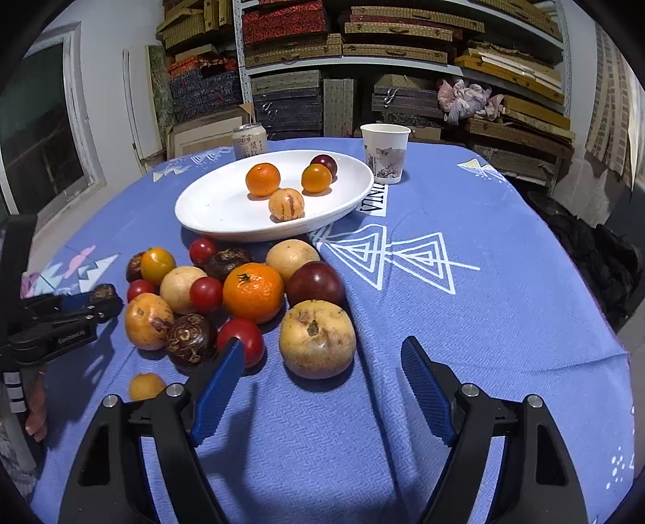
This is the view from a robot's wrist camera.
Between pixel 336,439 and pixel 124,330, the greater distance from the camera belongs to pixel 124,330.
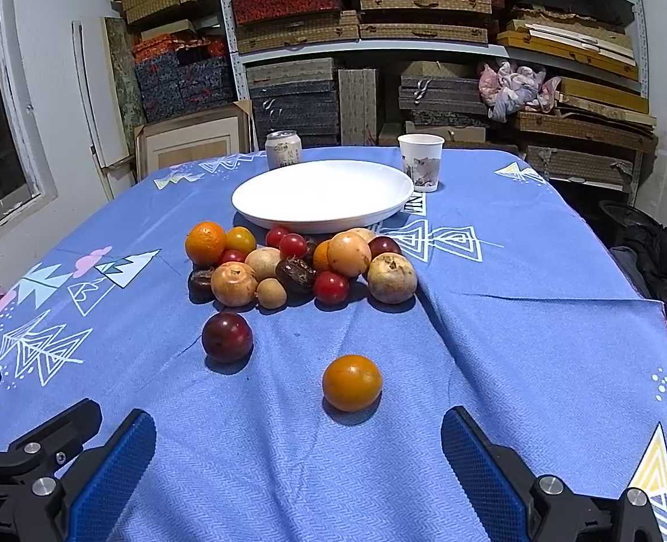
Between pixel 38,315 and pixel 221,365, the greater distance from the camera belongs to pixel 38,315.
